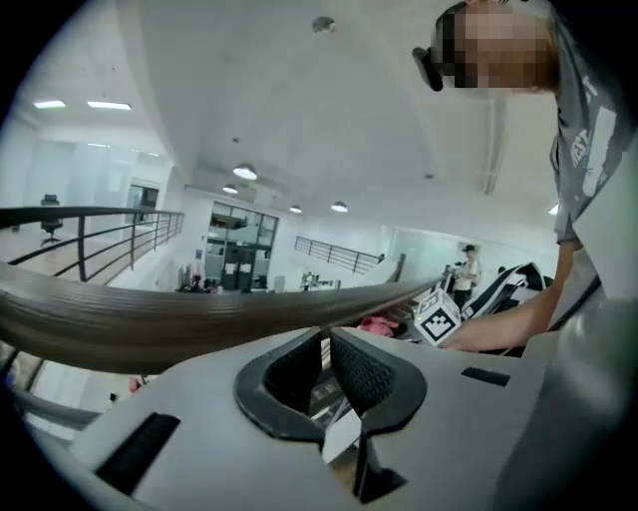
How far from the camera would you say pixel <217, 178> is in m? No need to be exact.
Approx. 5.6 meters.
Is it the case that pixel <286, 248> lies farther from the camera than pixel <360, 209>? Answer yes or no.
Yes.
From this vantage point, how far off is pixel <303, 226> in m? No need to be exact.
Approx. 8.7 meters.
